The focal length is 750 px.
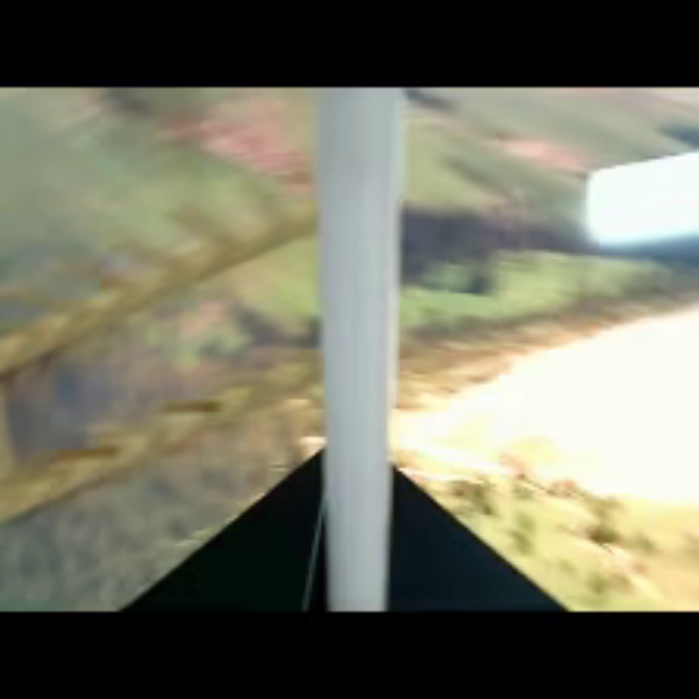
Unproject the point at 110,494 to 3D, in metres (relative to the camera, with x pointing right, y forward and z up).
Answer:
(-0.149, 0.520, -0.093)

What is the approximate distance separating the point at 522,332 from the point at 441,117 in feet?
0.490

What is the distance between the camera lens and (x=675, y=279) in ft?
1.445

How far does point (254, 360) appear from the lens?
1.640 ft

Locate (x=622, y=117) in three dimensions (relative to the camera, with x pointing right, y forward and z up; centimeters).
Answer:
(18.0, 45.6, 14.9)

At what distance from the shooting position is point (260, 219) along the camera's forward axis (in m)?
0.506

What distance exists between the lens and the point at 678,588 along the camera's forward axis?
0.421 m

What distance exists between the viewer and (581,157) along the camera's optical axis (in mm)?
460

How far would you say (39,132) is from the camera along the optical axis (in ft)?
1.791

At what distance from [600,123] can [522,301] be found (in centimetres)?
11.9

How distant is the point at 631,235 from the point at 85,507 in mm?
401

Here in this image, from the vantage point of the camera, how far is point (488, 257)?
0.469 m

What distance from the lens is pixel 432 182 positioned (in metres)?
0.481

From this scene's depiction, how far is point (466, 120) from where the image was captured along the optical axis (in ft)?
1.572

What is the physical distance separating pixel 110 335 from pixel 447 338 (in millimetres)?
235

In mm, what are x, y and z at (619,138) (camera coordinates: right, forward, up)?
(179, 457, 136)

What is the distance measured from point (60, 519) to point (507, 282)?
0.345 metres

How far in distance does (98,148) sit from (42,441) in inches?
8.40
